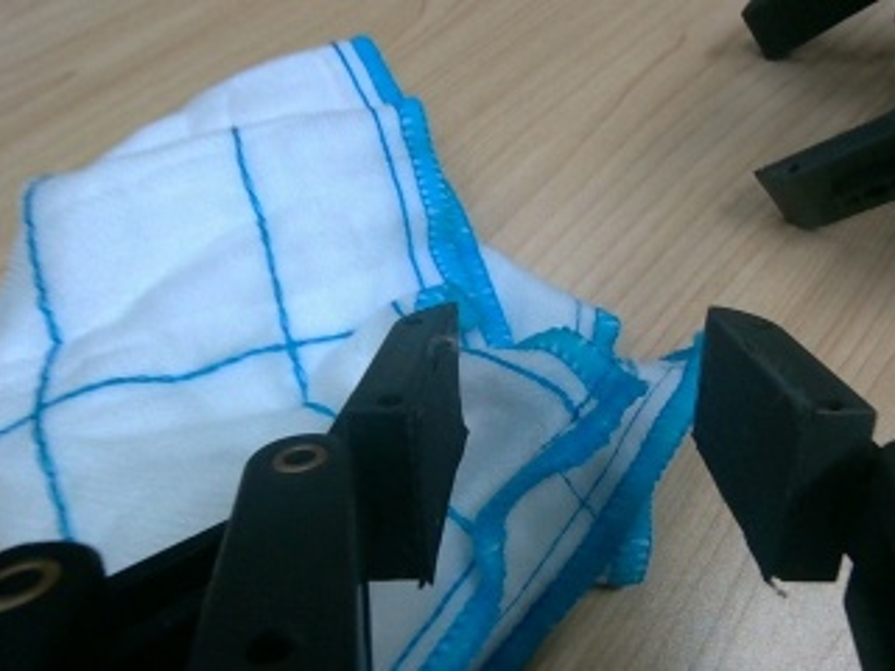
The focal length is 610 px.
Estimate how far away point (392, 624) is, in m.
0.11
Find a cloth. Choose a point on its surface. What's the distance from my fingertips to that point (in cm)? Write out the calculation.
Where the fingertips would meet: pixel (581, 370), depth ≈ 11.2 cm
Cloth: pixel (227, 255), depth ≈ 13.6 cm
Forward = object depth - fingertip depth = 13.6 - 11.2 = 2.4 cm
Right of the fingertips ≈ -7.7 cm
Down from the fingertips ≈ -2.4 cm
Distance = √(forward² + right² + down²) = √(2.4² + (-7.7)² + (-2.4)²) = 8.4 cm
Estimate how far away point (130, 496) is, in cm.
10.1
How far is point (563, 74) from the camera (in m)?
0.22
